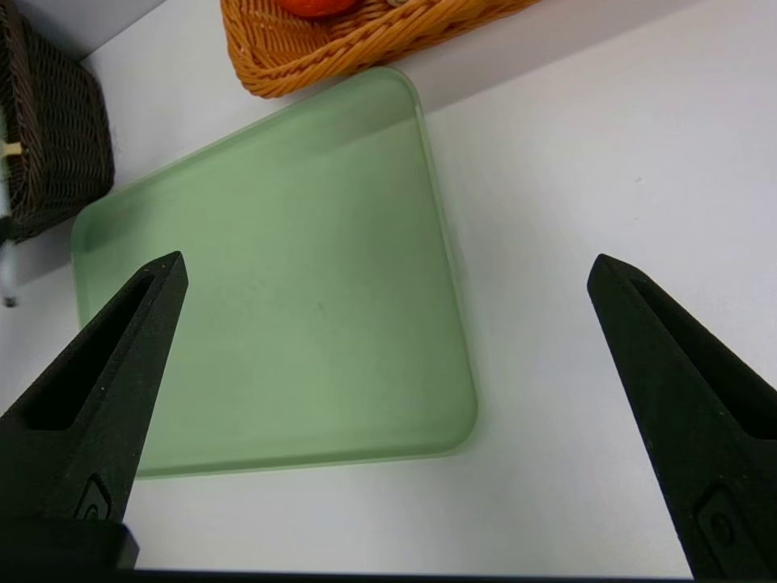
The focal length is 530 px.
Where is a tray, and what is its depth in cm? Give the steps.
Pixel: (320, 377)
Edge pixels: (236, 133), (297, 464)
Apparent size = √((297 - 236)² + (464 - 133)²) = 337 px
Actual size ≈ 27.3 cm
Distance = focal length · actual size / apparent size = 530 · 27.3 / 337 = 42.9 cm
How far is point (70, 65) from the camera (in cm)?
49.9
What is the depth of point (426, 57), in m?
0.36
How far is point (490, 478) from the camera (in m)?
0.33
